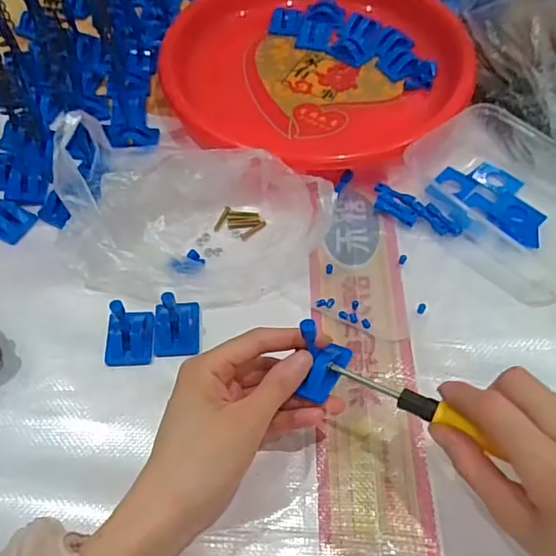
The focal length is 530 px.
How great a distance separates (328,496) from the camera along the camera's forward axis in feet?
1.096

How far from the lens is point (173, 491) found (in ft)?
0.862

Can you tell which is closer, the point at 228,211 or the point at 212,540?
the point at 212,540

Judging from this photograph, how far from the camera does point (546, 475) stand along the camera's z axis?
0.773 ft

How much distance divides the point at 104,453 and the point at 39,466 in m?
0.043

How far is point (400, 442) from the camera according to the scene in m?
0.355

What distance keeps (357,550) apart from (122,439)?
0.570 feet

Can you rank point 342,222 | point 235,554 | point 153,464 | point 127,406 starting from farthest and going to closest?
point 342,222, point 127,406, point 235,554, point 153,464

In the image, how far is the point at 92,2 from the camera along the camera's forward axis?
1.898 feet

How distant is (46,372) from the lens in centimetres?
38.8

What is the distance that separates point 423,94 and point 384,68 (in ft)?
0.189

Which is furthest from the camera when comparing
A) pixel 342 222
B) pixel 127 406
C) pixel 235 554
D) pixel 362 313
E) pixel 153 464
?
pixel 342 222

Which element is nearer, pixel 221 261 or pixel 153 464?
pixel 153 464

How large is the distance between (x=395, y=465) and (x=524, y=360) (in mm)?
133

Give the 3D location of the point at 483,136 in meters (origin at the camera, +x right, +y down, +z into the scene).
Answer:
(0.196, -0.133, 0.533)

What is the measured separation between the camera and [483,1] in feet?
1.887

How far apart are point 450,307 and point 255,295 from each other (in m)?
0.153

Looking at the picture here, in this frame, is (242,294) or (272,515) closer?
(272,515)

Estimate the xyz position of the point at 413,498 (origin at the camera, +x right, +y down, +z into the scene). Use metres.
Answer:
(0.088, 0.143, 0.333)

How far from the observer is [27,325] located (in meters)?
0.413

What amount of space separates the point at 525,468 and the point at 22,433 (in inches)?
12.46

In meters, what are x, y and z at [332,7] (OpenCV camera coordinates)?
(0.060, -0.299, 0.634)

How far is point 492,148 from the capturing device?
0.524 meters
